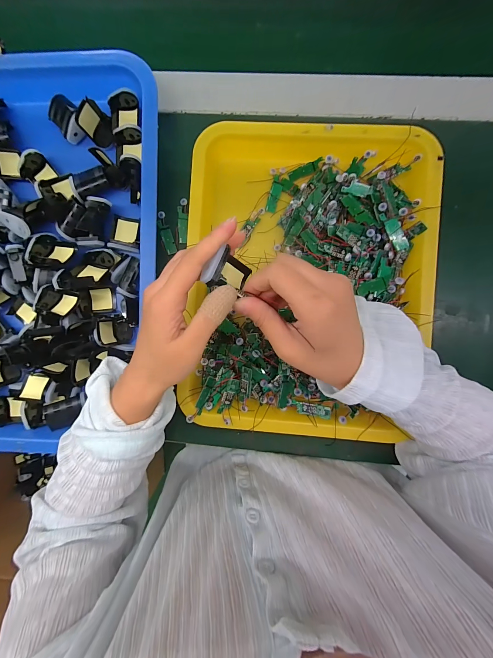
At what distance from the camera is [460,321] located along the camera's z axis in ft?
1.044

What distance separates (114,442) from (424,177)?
0.396 metres

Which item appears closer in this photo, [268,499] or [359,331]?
[359,331]

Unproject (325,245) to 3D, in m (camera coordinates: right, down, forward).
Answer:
(0.084, -0.091, 0.284)

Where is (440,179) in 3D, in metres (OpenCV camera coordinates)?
(0.200, -0.156, 0.275)

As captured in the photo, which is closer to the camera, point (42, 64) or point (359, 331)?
point (359, 331)

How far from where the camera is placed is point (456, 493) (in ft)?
0.765

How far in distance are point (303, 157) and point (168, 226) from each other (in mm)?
176

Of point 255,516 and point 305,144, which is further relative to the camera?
point 305,144

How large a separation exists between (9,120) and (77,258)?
0.197 meters

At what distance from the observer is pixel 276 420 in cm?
30.4

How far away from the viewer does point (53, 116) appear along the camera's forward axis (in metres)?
0.281

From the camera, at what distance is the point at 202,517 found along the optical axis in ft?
0.830

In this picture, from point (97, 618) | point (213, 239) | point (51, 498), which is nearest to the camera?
point (213, 239)

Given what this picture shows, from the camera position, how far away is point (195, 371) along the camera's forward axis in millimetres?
298

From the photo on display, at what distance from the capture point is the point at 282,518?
23.8cm

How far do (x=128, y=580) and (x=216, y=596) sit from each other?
83mm

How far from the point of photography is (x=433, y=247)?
28.1 cm

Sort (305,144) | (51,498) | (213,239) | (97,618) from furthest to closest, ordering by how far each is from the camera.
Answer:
(305,144)
(51,498)
(97,618)
(213,239)

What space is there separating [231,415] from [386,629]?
0.579ft

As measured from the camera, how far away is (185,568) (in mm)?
213

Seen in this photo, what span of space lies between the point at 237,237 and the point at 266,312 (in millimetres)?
67

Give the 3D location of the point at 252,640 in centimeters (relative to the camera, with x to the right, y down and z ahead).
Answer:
(0.3, 17.9, 16.9)
